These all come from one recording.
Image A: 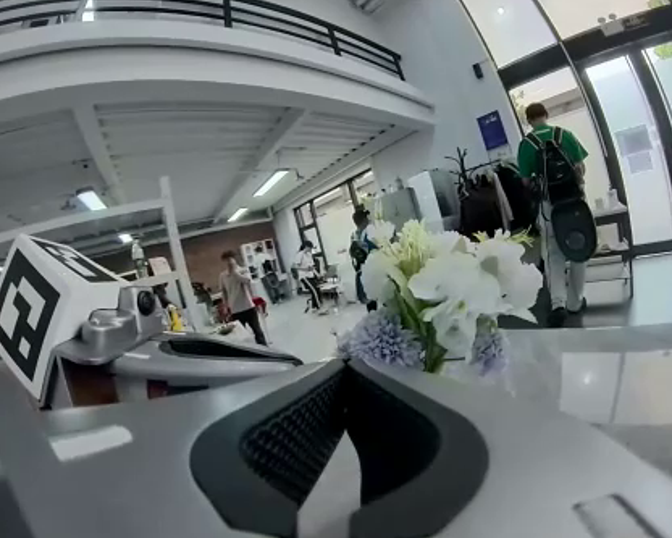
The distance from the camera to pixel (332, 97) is 188 centimetres.
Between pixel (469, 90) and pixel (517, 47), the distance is 91 centimetres.
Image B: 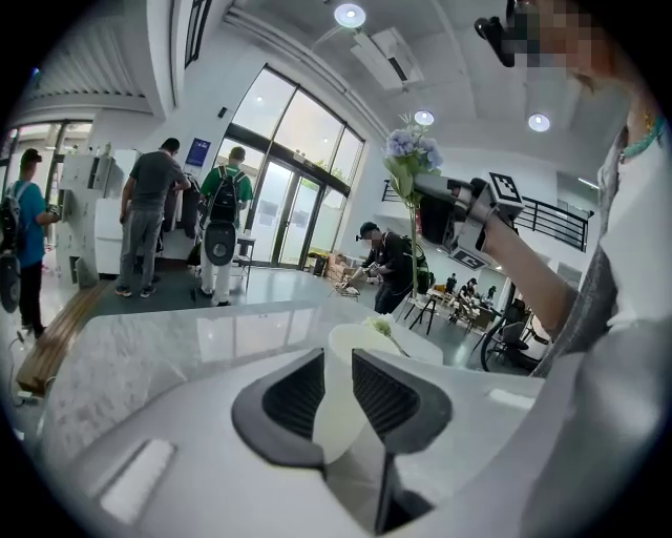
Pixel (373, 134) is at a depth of 387 centimetres.
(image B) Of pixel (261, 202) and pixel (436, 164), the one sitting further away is pixel (261, 202).
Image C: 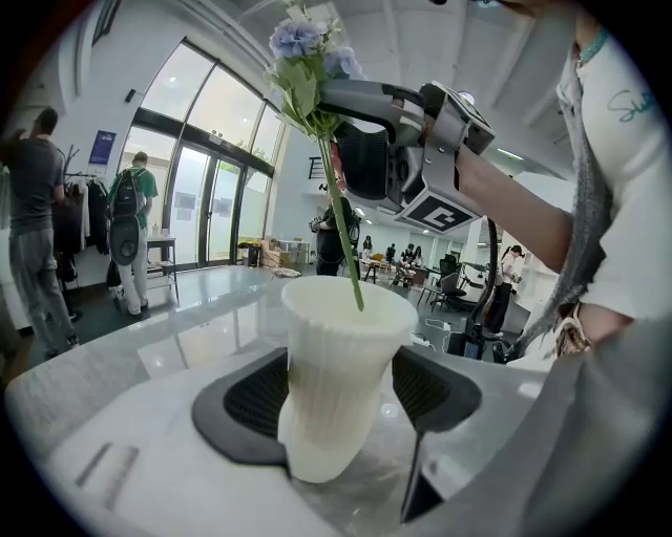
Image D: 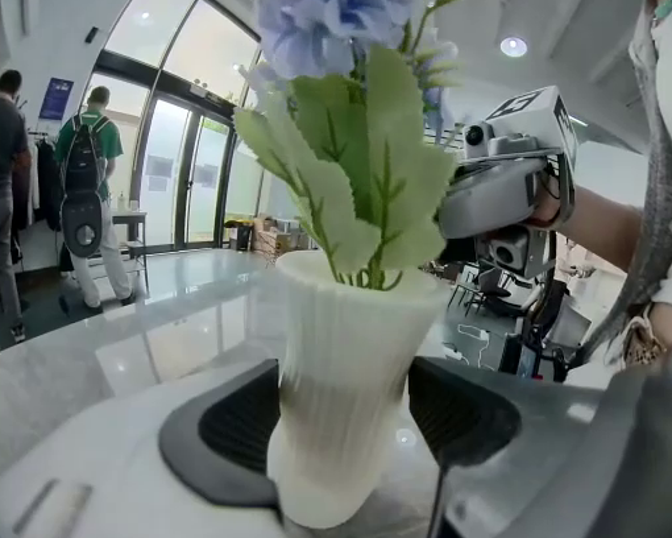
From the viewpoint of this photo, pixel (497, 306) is 269 centimetres away.
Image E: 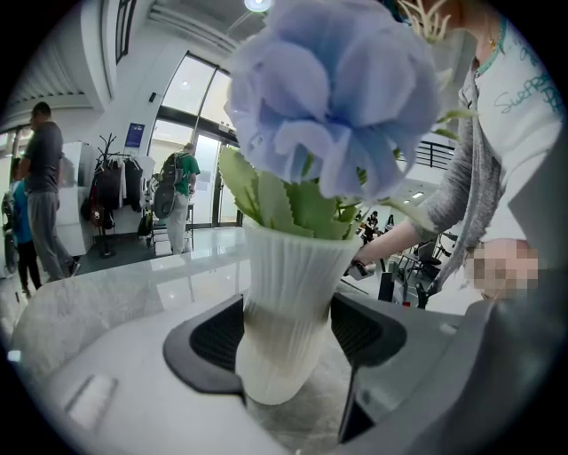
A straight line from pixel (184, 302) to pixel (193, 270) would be 15 centimetres long.
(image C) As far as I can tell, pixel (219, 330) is 34 centimetres from the camera.
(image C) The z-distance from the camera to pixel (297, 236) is 507 centimetres.
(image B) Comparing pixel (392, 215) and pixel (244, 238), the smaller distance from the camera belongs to pixel (244, 238).
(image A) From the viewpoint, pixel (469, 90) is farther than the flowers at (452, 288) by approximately 227 centimetres.
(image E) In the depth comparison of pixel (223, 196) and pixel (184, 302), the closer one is pixel (184, 302).
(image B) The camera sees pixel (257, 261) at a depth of 334 centimetres.
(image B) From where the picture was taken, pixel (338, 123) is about 339 centimetres away.
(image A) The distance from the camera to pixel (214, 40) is 116 centimetres.
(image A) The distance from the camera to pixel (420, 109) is 274 centimetres.
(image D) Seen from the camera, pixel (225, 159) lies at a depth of 307 centimetres.
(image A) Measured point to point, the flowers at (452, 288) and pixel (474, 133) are 344 centimetres apart.
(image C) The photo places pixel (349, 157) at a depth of 13 centimetres.
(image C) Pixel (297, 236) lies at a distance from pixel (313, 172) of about 221 centimetres.
